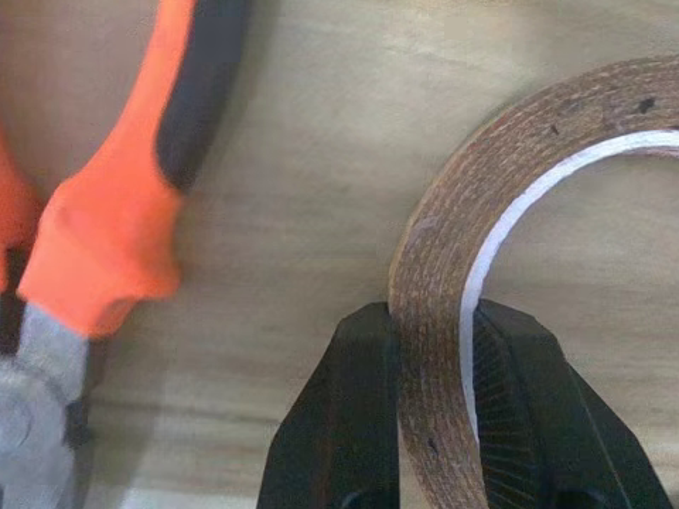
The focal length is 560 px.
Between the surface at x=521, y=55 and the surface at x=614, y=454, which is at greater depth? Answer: surface at x=521, y=55
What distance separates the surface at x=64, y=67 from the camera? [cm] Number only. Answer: 9.2
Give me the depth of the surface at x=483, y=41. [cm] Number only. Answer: 9.9
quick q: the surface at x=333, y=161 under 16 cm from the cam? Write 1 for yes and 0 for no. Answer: 1
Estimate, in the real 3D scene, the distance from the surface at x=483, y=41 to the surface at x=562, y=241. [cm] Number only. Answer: 3.9
